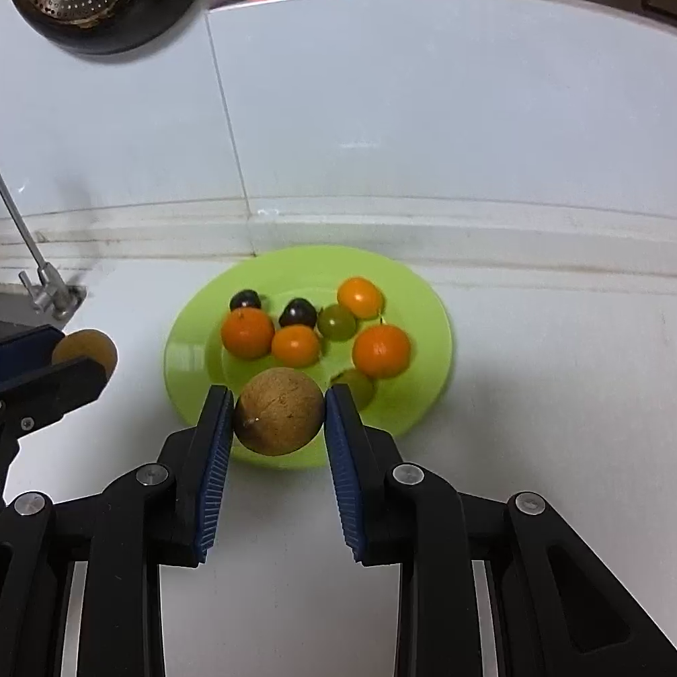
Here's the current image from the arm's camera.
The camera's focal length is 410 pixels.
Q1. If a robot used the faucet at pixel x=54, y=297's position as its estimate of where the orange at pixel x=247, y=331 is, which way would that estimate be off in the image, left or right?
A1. Left.

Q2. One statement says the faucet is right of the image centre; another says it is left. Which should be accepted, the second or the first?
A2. The second.

